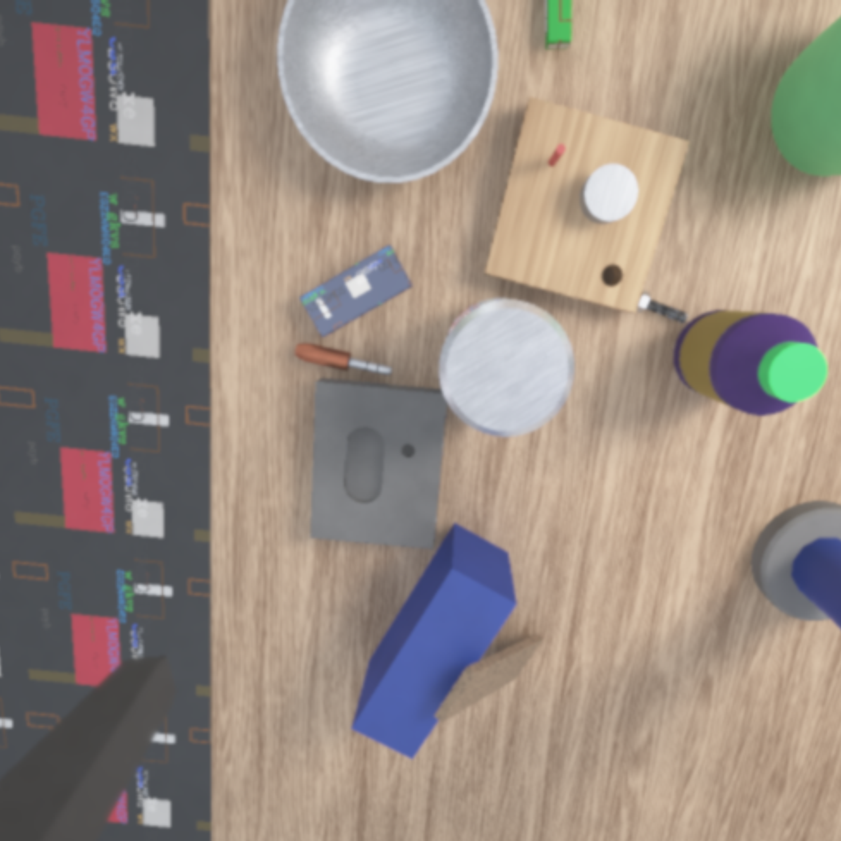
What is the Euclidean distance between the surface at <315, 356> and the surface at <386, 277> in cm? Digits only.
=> 7.2
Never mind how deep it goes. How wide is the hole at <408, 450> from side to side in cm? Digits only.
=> 1.0
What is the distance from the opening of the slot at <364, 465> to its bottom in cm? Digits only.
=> 0.6
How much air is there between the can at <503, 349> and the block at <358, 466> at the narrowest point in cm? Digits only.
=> 0.6
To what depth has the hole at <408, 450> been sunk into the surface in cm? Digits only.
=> 0.5
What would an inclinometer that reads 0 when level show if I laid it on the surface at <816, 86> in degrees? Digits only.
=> 88
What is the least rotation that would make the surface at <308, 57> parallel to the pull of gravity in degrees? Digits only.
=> 39
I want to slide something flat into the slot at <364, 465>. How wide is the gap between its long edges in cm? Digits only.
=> 2.7
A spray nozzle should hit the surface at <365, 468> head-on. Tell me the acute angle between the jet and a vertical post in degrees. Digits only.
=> 0
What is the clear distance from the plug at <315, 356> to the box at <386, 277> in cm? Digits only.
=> 0.7
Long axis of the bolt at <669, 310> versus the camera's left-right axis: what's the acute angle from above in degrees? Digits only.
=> 19
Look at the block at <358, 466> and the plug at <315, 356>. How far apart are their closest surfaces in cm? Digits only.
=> 0.7
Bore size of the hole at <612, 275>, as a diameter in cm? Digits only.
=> 1.4
